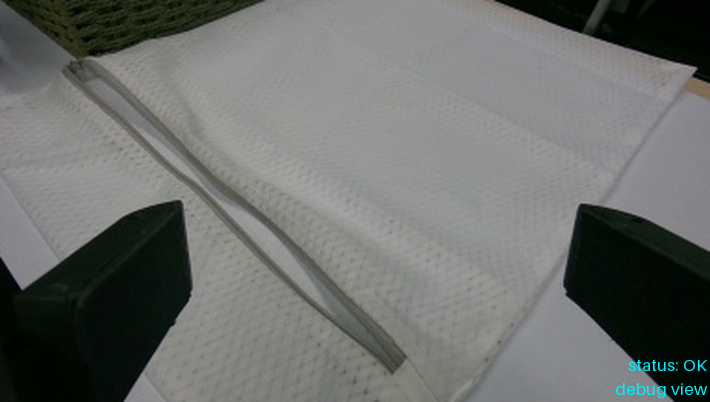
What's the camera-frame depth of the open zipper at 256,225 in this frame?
25 centimeters
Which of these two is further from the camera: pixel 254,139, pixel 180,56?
pixel 180,56
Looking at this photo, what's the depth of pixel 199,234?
23 centimeters
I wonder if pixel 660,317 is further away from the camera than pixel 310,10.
no
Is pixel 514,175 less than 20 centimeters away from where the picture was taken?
no
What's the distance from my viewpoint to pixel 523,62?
39 centimeters
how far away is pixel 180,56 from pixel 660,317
39 centimeters
